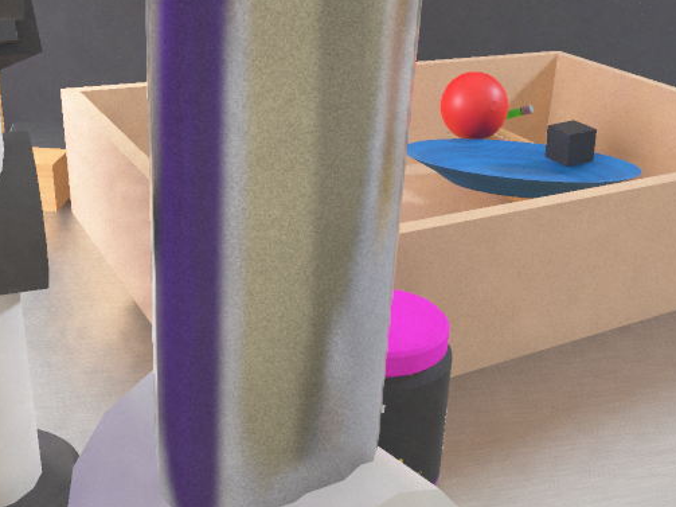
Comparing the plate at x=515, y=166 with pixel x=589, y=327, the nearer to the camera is pixel x=589, y=327.
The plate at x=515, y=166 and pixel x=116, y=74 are 53.6 centimeters apart.
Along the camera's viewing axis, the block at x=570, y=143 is 80.9 centimeters out.
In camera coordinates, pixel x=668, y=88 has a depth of 92.2 centimeters.
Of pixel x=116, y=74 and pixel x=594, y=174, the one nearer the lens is pixel x=594, y=174.
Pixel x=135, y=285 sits 68.9 centimeters from the camera.
